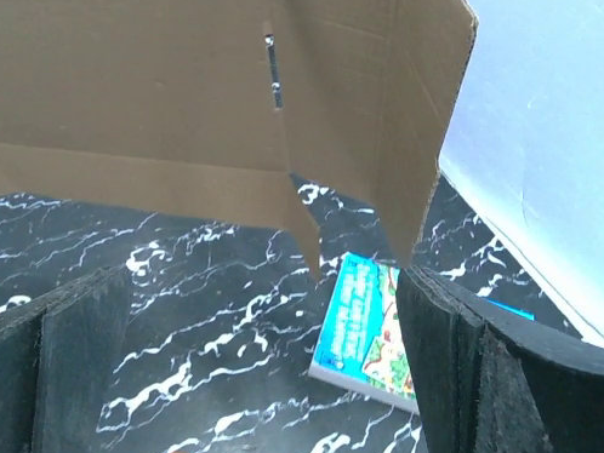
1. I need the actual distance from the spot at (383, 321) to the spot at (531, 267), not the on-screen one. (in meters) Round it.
0.21 m.
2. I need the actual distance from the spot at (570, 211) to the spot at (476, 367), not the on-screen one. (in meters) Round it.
0.49 m.
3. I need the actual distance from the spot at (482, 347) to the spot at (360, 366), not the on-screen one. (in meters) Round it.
0.34 m.
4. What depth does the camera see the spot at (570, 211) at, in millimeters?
508 mm.
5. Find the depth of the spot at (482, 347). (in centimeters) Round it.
9 cm.
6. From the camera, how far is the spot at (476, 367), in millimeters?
92 mm.
